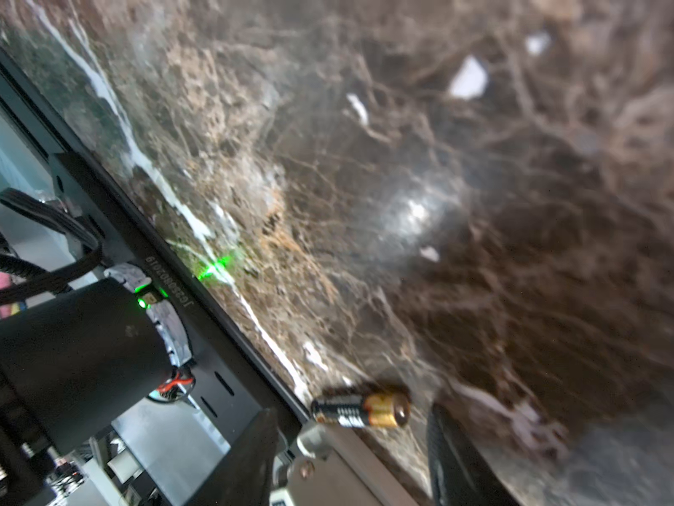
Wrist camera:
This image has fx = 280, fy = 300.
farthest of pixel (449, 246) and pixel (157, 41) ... pixel (157, 41)
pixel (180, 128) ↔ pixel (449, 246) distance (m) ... 0.106
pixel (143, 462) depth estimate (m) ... 0.453
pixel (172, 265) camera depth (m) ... 0.155
